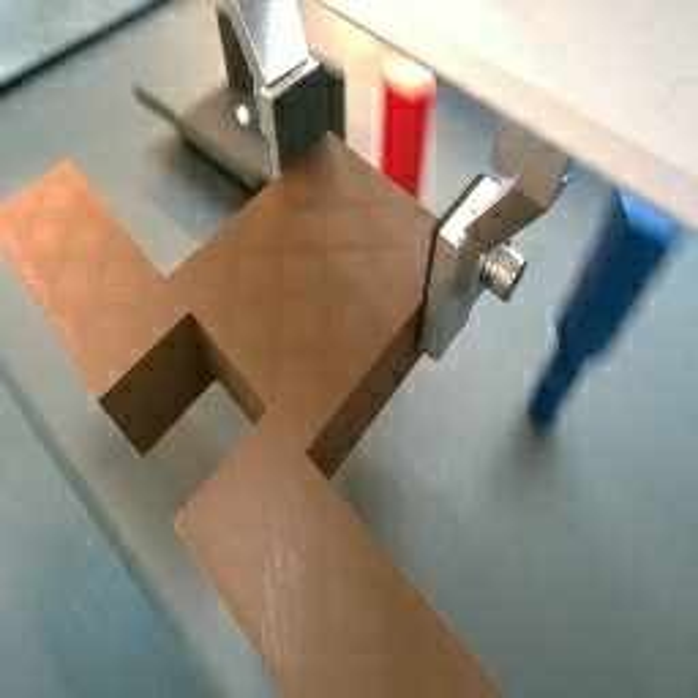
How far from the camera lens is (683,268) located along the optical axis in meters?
0.260

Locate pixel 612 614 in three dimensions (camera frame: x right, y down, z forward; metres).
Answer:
(0.113, 0.083, 0.175)

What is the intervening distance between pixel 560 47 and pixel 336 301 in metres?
0.078

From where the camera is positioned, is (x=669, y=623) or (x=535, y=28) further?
(x=669, y=623)

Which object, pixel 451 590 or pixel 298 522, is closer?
pixel 298 522

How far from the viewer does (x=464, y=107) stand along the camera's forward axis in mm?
339

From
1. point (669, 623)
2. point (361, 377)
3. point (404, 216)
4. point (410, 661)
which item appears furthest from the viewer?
point (669, 623)

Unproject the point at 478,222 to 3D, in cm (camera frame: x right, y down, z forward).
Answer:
(3.5, -2.4, 10.7)

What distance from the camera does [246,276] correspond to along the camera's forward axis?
13.4cm

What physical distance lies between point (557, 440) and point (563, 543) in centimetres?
3.9

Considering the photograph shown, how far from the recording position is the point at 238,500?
105 millimetres

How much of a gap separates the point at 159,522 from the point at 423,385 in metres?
0.139

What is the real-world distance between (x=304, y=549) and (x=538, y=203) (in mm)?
80

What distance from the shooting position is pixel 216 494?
10.6cm

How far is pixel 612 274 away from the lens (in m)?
0.147

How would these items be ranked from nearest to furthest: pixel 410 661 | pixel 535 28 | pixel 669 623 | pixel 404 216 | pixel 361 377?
pixel 535 28, pixel 410 661, pixel 361 377, pixel 404 216, pixel 669 623

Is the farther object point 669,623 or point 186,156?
point 186,156

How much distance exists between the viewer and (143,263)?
0.136 meters

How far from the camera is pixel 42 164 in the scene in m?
0.316

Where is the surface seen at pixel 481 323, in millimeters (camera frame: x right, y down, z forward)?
(80, -11, 244)

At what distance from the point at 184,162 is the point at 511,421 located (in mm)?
261

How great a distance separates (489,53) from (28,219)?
151 millimetres

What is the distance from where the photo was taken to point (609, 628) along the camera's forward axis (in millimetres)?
173
